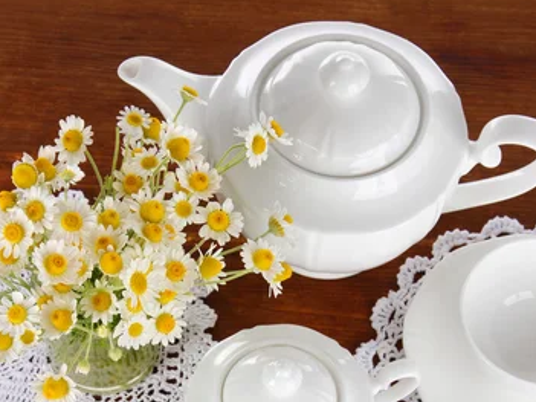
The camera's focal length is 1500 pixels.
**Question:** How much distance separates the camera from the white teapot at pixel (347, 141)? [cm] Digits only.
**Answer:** 86.1

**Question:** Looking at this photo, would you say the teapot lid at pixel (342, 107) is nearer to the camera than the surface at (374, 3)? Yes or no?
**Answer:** Yes.

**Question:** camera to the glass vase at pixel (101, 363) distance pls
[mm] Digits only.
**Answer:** 928

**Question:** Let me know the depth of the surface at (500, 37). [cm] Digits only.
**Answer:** 110.2

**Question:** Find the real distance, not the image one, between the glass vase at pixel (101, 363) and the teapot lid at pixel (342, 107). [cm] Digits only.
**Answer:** 21.6

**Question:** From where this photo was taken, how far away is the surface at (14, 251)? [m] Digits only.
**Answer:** 0.781

